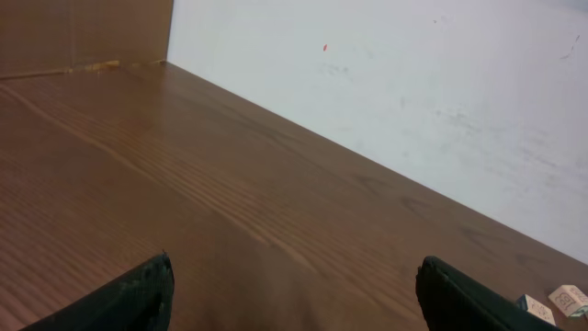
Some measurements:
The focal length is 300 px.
[request] By how much does the camera's distance to the point at (509, 15) exceed its distance to the point at (369, 313)?
[reply] 17.1 centimetres
[request] Could you figure out which of the point at (382, 314) and the point at (356, 249) is farther away?
[reply] the point at (356, 249)
[request] The point at (389, 235): more than 20 centimetres from the lens or not? True or false?
[reply] true
[request] distance camera the point at (180, 275)
[reply] 26.9 centimetres
[request] How far is the point at (141, 79) to the point at (369, 313)?
[reply] 57.0 centimetres
